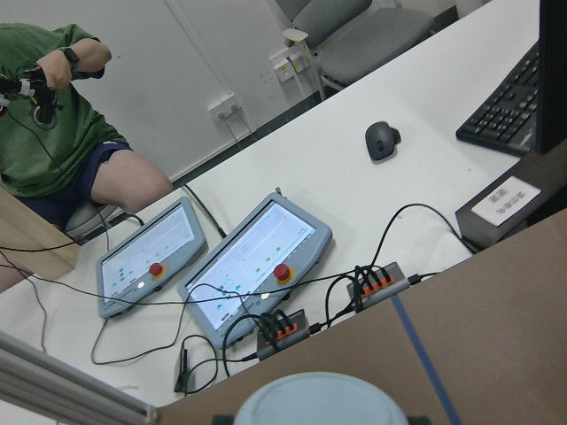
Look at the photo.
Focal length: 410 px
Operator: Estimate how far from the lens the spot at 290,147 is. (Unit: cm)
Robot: 105.0 centimeters.
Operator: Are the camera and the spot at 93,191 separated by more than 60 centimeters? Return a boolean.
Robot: True
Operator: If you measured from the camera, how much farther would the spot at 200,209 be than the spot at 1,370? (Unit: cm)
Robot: 62.7 centimeters.
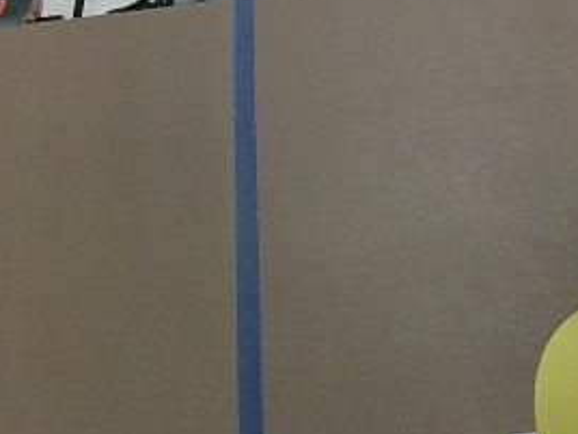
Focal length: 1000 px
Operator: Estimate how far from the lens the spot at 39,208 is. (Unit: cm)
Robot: 46.0 centimeters.
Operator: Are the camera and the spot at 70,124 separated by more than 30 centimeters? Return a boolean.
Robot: True
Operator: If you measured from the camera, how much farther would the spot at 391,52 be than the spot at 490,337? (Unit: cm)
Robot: 6.4 centimeters.
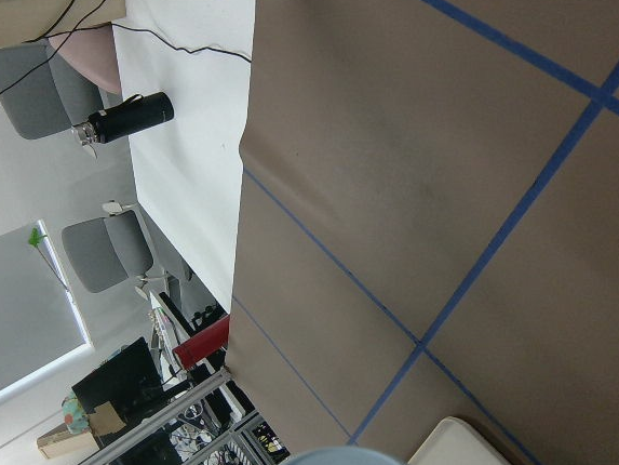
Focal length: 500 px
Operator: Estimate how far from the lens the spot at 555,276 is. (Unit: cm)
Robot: 46.4 centimeters.
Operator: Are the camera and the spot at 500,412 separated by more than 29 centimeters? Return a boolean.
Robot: True
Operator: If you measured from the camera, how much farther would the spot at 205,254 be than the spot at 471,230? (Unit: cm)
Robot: 94.8 centimeters.
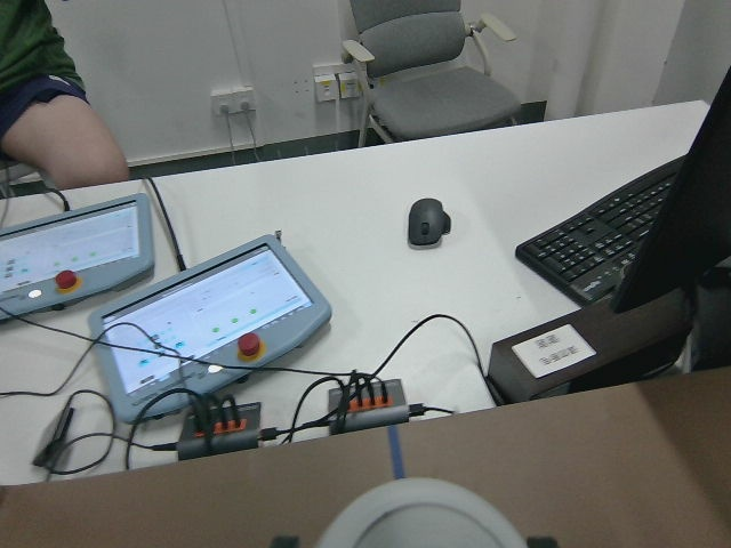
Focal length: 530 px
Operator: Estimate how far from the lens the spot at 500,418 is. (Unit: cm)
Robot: 51.5 centimeters.
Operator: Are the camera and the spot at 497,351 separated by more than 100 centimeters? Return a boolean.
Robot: False
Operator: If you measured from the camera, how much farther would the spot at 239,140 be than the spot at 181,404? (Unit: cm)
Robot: 172.2 centimeters.
